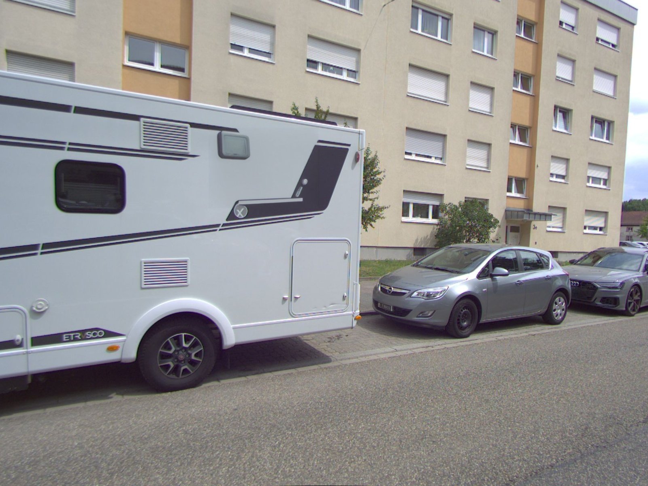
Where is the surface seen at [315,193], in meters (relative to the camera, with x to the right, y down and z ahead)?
(-0.10, -0.54, 4.56)

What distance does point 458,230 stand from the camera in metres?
17.1

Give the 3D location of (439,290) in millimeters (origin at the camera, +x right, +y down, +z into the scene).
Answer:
(1906, 755, 6558)

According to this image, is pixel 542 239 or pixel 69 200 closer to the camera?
pixel 69 200

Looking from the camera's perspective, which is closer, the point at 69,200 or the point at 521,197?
the point at 69,200

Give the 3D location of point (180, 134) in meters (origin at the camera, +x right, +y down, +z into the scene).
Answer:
(-1.37, -0.99, 3.81)

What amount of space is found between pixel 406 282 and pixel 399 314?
520 mm

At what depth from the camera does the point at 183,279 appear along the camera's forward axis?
392cm

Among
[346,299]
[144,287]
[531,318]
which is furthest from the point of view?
[531,318]

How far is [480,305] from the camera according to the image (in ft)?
22.1

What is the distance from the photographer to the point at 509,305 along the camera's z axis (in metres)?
7.18

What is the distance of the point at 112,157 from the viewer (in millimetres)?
3514

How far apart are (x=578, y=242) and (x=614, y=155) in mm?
6297

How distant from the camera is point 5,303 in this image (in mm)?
3210

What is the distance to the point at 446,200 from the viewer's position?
1883 centimetres

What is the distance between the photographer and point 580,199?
24338mm

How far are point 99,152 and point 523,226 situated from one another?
23203mm

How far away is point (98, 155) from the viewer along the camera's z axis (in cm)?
347

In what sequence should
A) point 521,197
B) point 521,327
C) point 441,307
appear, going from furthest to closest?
point 521,197 → point 521,327 → point 441,307

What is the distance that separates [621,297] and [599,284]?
1.91 feet

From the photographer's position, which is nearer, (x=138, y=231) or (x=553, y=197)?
(x=138, y=231)

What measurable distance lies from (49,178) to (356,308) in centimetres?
330

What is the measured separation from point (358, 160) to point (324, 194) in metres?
0.58
